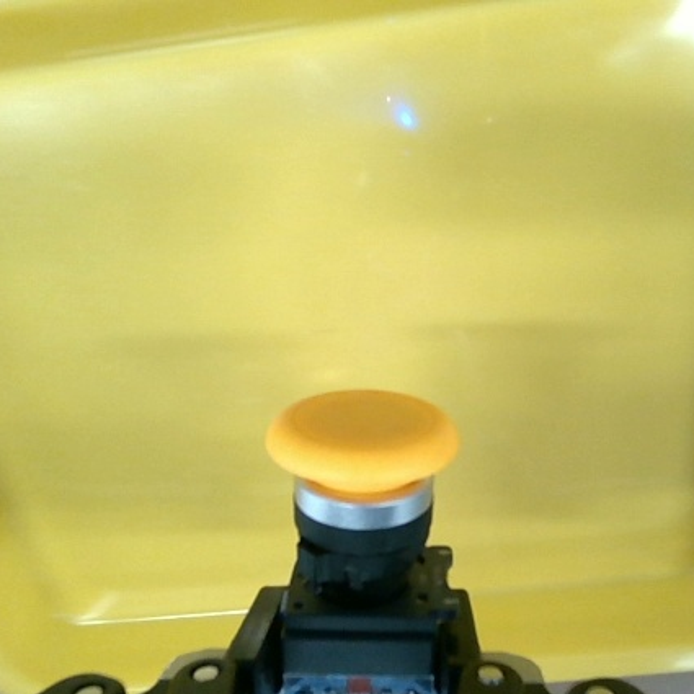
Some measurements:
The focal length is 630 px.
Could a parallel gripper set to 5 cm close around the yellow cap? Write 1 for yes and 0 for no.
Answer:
1
